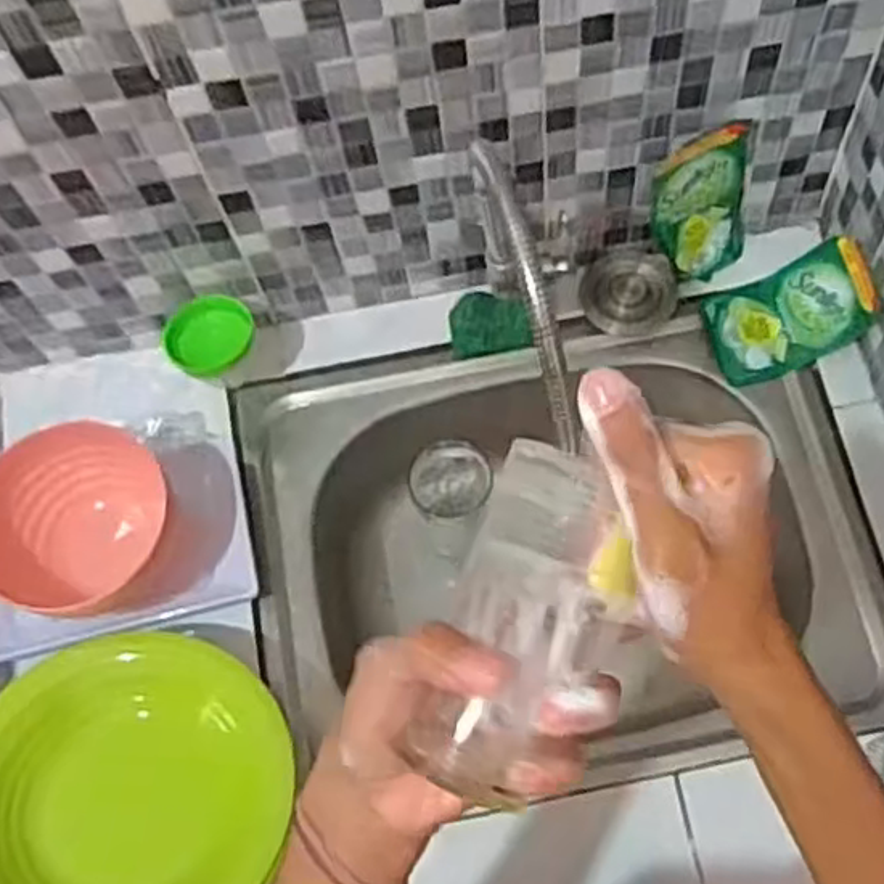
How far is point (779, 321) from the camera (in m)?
0.83
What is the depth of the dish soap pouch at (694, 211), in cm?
82.3
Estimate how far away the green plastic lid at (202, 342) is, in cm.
81.2
